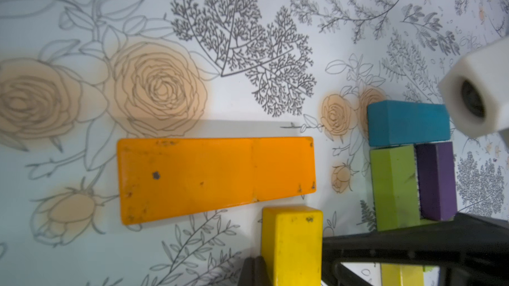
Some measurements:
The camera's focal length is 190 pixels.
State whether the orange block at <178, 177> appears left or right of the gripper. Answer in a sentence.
Measured against the claw, the orange block at <178, 177> lies left.

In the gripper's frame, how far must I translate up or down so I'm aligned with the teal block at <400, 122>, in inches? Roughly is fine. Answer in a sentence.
For the arm to point straight at the teal block at <400, 122>, its up/down shift in the gripper's own frame is 2 in up.

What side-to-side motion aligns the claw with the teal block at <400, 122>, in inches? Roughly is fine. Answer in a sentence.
With respect to the gripper tips, the lateral displacement of the teal block at <400, 122> is 4 in to the right.

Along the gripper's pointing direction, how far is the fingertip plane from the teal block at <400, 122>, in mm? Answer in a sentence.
The gripper's remaining advance to be level with the teal block at <400, 122> is 67 mm.

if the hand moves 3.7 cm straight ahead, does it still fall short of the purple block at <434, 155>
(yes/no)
yes

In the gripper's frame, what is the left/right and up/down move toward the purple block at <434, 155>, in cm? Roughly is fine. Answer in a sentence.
Aligning the claw with the purple block at <434, 155> in the end effector's frame takes 15 cm to the right and 2 cm up.

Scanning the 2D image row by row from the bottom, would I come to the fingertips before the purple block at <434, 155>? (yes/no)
Yes.

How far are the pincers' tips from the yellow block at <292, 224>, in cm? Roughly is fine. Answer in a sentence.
The distance separating the yellow block at <292, 224> from the fingertips is 3 cm.

